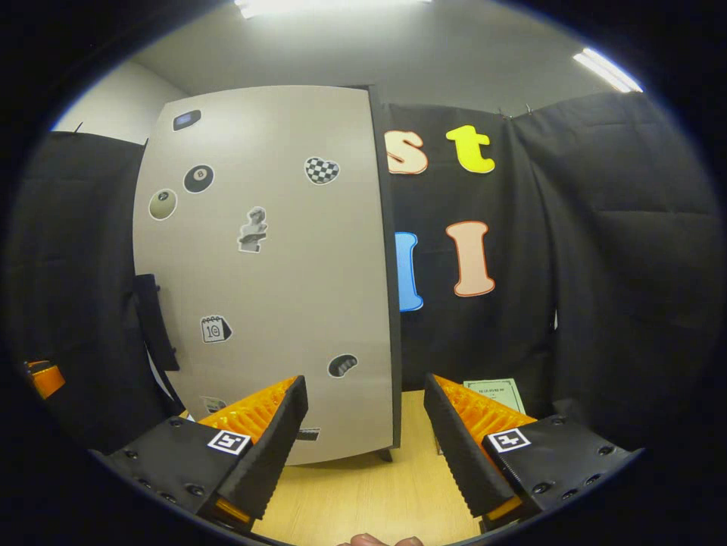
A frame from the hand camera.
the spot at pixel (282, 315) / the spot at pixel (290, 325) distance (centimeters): 2.0
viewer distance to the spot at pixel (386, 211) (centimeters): 35.1
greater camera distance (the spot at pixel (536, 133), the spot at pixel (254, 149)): spot at pixel (536, 133)
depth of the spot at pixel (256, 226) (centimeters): 28.4
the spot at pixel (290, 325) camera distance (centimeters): 31.2
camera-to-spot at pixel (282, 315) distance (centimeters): 30.7
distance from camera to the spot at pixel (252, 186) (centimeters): 27.6
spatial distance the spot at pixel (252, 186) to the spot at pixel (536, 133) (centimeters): 114.7
